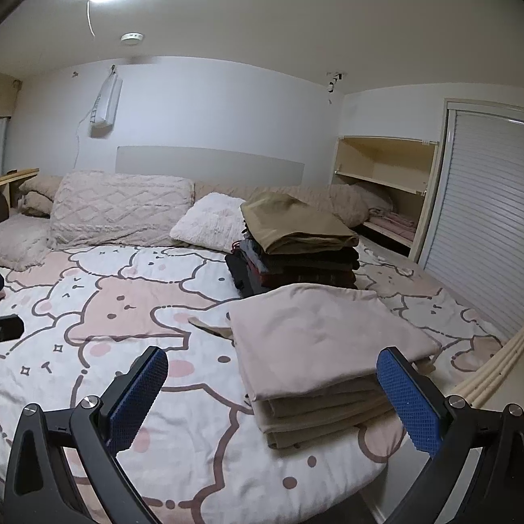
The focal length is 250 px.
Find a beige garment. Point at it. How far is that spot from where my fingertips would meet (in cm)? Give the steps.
Where the fingertips would meet: at (276, 344), depth: about 12.9 cm
Beige garment: at (281, 222), depth: about 57.6 cm
Ahead = object depth - fingertip depth = 57.6 - 12.9 = 44.7 cm
Right of the fingertips: about 1.6 cm
Down from the fingertips: about -16.3 cm
Total distance = sqrt(ahead^2 + right^2 + down^2) = sqrt(44.7^2 + 1.6^2 + (-16.3)^2) = 47.6 cm
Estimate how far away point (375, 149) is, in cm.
149.4
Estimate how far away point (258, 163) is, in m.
1.400
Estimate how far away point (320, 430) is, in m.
0.304
